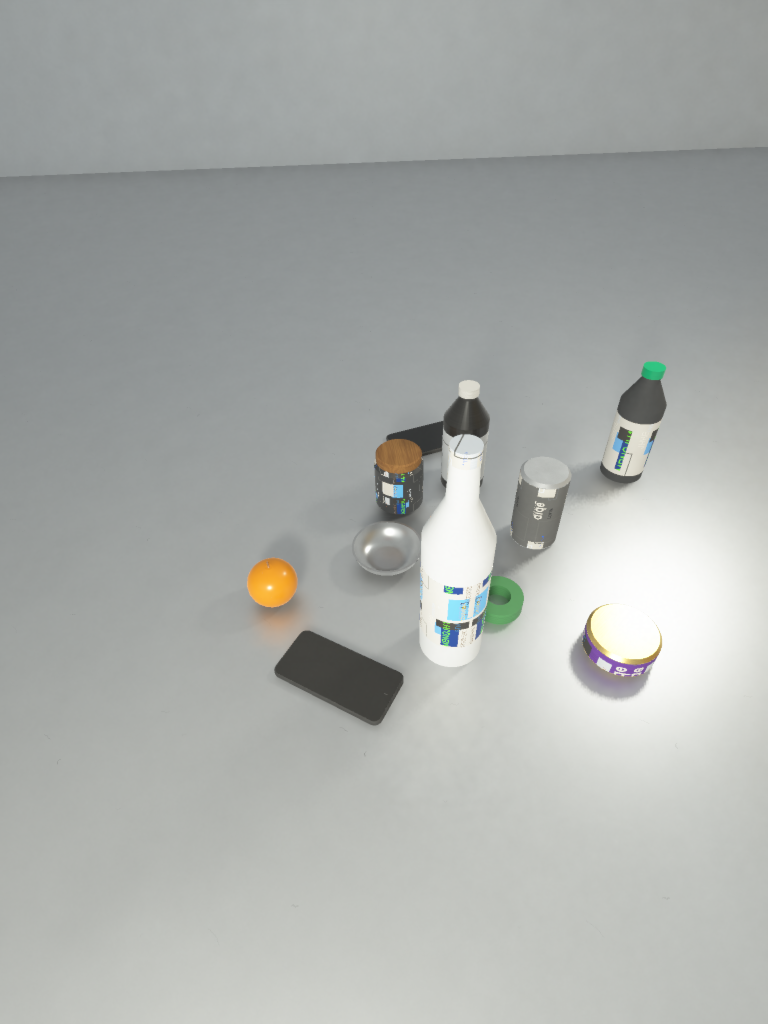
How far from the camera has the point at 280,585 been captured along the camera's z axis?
0.711m

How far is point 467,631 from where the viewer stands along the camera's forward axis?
62.8cm

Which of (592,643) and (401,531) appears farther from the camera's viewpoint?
(401,531)

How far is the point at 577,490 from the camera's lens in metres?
0.895

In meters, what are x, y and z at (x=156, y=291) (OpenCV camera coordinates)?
(-0.618, -0.599, 1.534)

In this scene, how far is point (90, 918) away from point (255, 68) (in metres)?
2.821

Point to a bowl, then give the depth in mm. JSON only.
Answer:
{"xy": [387, 547], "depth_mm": 813}

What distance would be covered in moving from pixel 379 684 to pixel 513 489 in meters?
0.403

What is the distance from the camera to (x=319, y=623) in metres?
0.726

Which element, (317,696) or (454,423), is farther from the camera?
(454,423)

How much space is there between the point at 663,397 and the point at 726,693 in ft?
1.348

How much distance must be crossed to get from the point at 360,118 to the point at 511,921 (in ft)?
9.218

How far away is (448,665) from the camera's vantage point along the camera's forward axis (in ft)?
2.206

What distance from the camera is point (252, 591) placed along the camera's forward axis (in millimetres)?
716

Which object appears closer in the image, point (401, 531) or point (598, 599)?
point (598, 599)

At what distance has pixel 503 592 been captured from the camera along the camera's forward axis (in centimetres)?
74.3

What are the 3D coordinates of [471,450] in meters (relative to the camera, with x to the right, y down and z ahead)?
(0.076, -0.053, 0.488)

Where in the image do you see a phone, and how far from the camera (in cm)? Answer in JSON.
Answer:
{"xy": [340, 677], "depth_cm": 66.0}

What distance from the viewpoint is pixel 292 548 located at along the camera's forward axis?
0.823 meters
